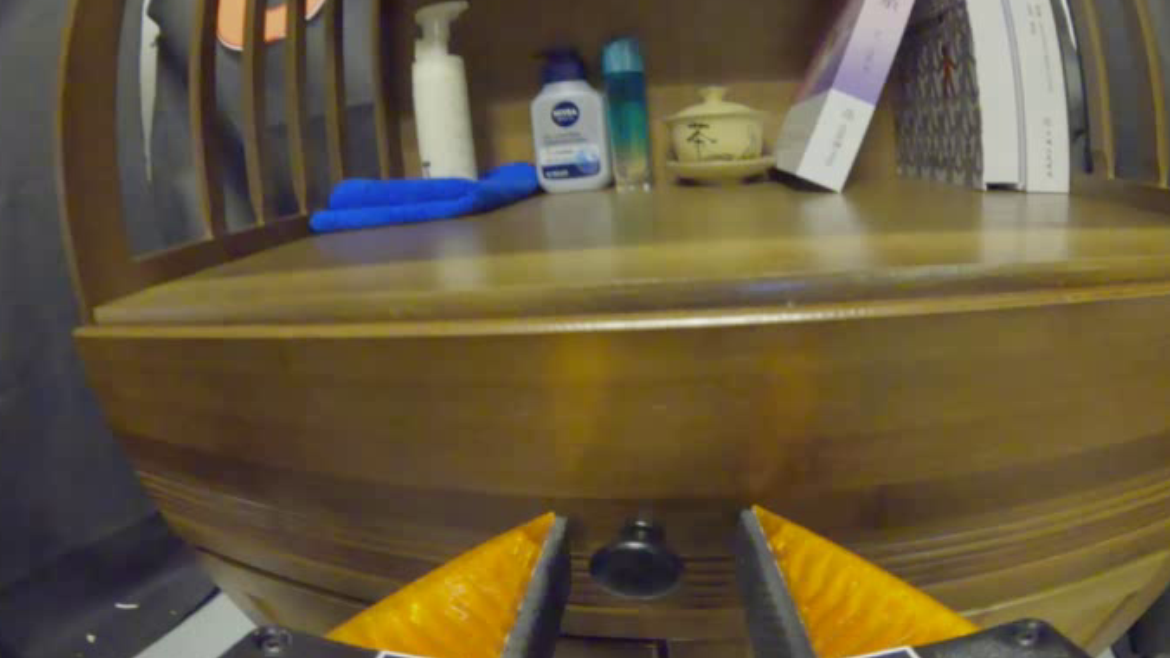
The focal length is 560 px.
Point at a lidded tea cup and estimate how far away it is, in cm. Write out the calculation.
Position in the image: (719, 132)
Edges: (669, 138), (764, 133)
Span in the image = √((764 - 669)² + (138 - 133)²) = 95 px
Real span ≈ 7.1 cm
Depth = focal length · real span / span in the image = 560 · 7.1 / 95 = 41.9 cm
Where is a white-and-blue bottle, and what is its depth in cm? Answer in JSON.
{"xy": [570, 127], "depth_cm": 43.2}
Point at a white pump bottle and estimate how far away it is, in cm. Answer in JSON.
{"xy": [442, 94], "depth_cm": 39.1}
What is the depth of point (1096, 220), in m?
0.19
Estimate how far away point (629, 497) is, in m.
0.15
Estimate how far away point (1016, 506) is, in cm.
14.2
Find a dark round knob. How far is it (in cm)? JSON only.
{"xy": [637, 561], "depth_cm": 13.0}
